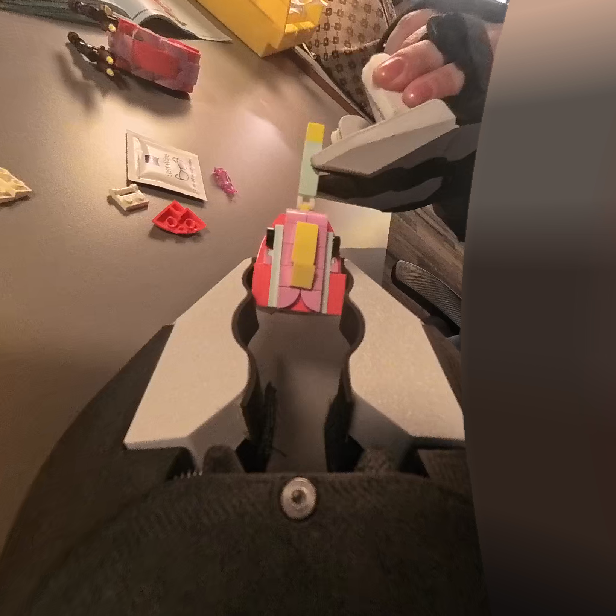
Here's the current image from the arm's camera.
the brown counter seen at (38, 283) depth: 5 inches
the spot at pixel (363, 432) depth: 3 inches
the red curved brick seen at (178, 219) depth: 7 inches
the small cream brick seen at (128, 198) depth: 7 inches
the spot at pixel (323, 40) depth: 23 inches
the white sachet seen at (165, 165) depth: 8 inches
